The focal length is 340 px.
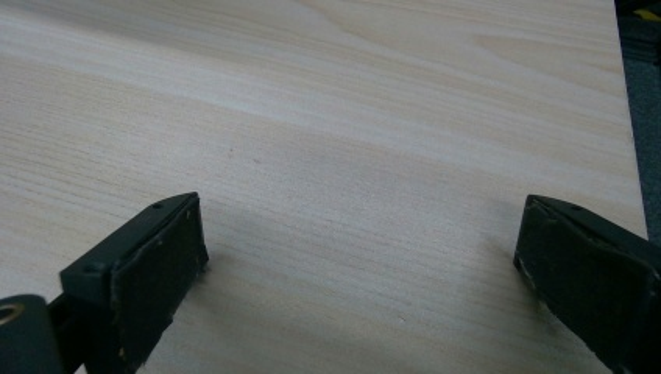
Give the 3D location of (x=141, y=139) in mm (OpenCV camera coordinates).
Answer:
(-71, -18, 126)

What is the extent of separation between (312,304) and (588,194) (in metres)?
0.104

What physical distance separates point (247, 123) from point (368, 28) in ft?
0.249

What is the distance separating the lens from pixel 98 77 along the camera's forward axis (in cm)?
14.0

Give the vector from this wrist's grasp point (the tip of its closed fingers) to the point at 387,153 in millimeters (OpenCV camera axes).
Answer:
(12, -19, 13)

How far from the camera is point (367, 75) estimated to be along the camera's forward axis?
0.144 metres

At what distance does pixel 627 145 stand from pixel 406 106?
0.282ft

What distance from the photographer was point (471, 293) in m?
0.103

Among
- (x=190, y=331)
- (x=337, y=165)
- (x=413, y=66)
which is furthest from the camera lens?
(x=413, y=66)

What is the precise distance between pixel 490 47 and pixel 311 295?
135 mm

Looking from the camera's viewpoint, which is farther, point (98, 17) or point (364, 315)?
point (98, 17)

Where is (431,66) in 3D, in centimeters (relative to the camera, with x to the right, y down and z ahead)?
(4.4, -5.2, 14.7)

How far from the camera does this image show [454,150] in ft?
0.416

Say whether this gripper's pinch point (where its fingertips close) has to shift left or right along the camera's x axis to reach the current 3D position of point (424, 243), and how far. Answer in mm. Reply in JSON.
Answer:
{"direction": "right", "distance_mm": 22}

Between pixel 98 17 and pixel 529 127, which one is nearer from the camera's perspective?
pixel 529 127

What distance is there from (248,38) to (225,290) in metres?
0.110

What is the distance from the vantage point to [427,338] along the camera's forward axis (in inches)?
3.82

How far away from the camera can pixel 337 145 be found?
0.126 m

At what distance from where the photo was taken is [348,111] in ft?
0.440

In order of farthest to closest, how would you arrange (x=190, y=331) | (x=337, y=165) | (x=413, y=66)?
(x=413, y=66) > (x=337, y=165) > (x=190, y=331)

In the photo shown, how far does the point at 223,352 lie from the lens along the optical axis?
3.73 inches

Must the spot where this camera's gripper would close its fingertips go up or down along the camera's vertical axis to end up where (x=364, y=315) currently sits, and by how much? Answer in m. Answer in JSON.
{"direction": "down", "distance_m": 0.031}

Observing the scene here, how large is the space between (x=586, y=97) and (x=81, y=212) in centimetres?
19.8

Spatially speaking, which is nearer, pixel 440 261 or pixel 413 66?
pixel 440 261

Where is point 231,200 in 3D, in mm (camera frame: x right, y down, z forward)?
(-34, 5, 116)

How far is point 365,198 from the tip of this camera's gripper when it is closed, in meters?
0.005

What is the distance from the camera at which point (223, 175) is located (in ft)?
0.391
